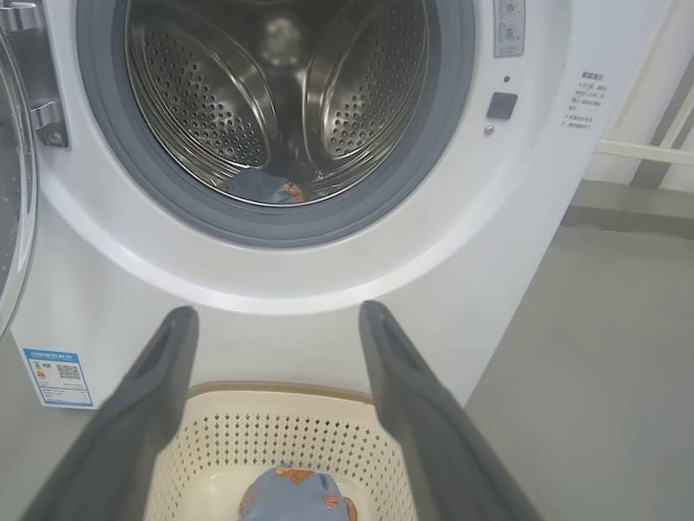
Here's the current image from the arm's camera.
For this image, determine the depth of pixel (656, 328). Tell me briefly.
Pixel (656, 328) has a depth from the camera of 38.2 inches.
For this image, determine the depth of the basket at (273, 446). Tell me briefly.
The basket at (273, 446) has a depth from the camera of 20.3 inches.
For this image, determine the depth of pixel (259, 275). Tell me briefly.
Pixel (259, 275) has a depth from the camera of 17.8 inches.
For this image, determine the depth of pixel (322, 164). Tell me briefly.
Pixel (322, 164) has a depth from the camera of 17.0 inches.
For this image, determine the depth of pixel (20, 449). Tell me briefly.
Pixel (20, 449) has a depth from the camera of 18.6 inches.
